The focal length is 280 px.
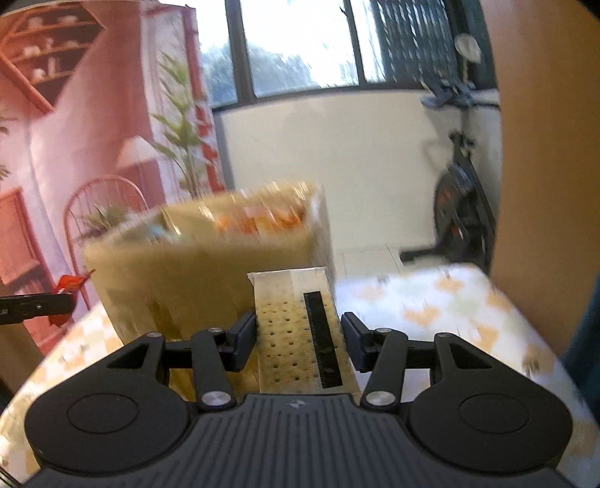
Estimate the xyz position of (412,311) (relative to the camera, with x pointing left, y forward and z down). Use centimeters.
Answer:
(-19.2, 43.5, 10.3)

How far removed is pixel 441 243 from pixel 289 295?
1526mm

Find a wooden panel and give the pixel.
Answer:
(544, 188)

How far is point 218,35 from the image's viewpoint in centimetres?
141.7

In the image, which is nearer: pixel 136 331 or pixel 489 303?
pixel 136 331

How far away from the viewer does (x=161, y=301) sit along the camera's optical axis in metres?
0.271

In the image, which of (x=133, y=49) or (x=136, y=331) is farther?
(x=133, y=49)

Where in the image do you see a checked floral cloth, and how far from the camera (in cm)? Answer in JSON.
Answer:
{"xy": [443, 300], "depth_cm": 43.8}

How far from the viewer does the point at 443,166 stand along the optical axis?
1509 millimetres

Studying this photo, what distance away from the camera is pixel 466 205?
3.644 feet

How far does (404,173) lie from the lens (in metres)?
1.566

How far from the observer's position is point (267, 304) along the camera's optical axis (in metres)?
0.138

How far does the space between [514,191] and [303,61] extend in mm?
1557

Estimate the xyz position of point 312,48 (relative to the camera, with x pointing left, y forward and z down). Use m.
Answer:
(-0.093, 1.425, -1.260)

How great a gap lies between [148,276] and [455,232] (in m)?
1.393

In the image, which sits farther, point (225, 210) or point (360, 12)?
point (360, 12)

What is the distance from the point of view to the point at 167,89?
1.088 m

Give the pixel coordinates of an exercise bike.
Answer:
[465, 203]

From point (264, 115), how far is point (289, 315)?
1619mm

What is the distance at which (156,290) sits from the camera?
266 millimetres

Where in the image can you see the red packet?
[66, 287]
